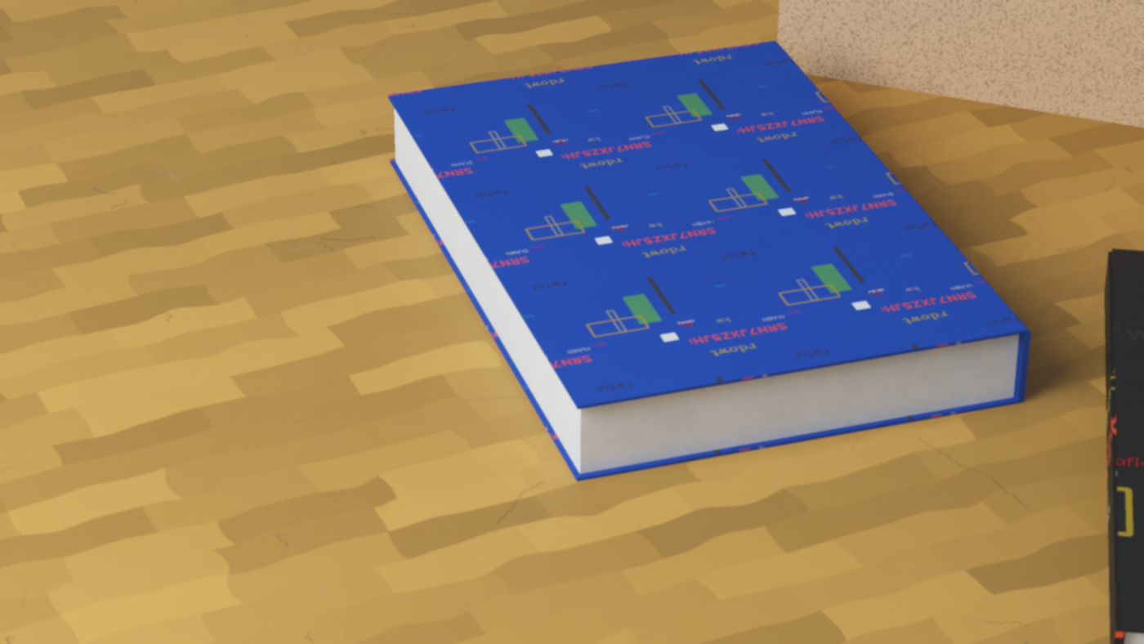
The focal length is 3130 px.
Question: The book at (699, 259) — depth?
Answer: Close to 0.895 meters.

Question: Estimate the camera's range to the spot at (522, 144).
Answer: Close to 0.956 meters.

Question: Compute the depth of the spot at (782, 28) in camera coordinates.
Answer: Estimated at 1.047 meters.

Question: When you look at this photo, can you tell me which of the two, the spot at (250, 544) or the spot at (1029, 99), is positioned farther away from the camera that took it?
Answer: It would be the spot at (1029, 99).

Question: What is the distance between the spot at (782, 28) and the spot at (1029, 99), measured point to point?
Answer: Around 0.086 meters, point to point.

